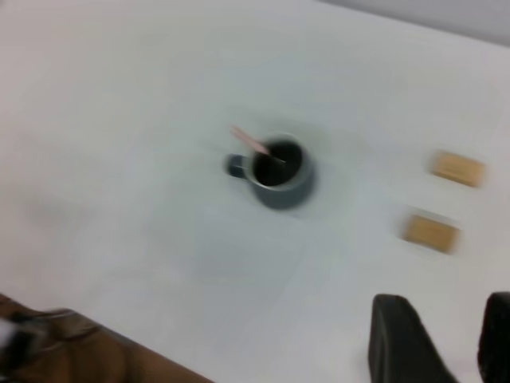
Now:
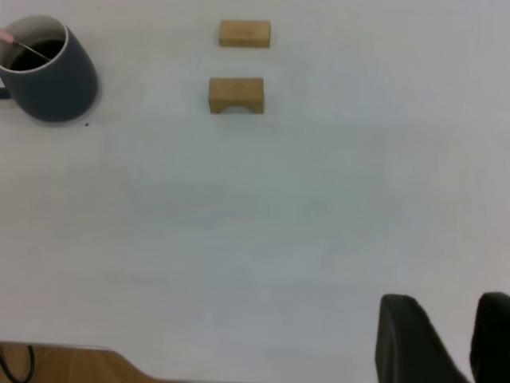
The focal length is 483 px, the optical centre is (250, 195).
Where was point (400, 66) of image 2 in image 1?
out of view
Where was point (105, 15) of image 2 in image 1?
[335, 113]
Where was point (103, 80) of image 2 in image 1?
[319, 178]
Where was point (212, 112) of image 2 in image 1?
[402, 238]
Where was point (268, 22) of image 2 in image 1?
[482, 165]
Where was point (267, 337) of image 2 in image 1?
out of view
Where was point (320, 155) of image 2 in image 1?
hidden
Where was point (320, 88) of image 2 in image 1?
out of view
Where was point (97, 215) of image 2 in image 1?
[287, 301]
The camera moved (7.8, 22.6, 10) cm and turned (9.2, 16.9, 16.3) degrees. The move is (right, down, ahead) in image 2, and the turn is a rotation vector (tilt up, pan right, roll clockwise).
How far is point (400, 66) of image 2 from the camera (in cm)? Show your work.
Match in image 1: out of view, so can't triangulate
Depth ≈ 58.5 cm
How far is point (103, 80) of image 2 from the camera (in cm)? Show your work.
Match in image 1: (319, 178)
Lens distortion: small
Corrected for the turn = (319, 178) rotated by (-9.2, -16.9, -16.3) degrees = (181, 257)
Parallax in y = 257 − 80 = 177 px
Pixels from centre = 257 − 195 = 62 px
Depth = (focal length × move down − pixels from centre × move ahead) / parallax = (483 × 22.6 − 62 × 10) / 177 = (10915.8 − 620) / 177 = 10295.8 / 177 = 58.2 cm
